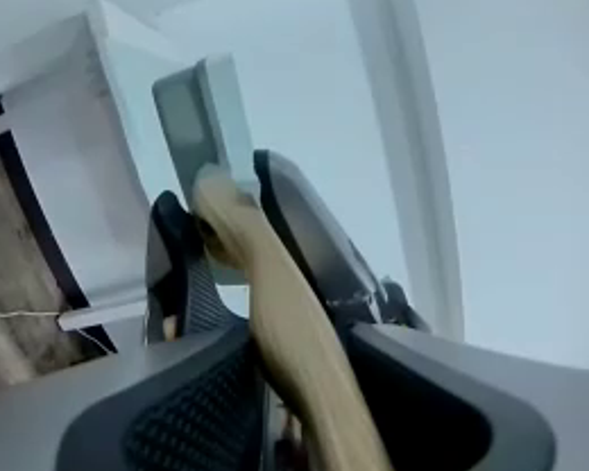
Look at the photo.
does pixel x=494, y=123 sit further than 70 centimetres away from the lens
(Y/N)
Y.
Say the depth of pixel x=488, y=297.
127.8 centimetres.
Can you tell how far pixel x=436, y=186 is from the camera?
116.0 centimetres.
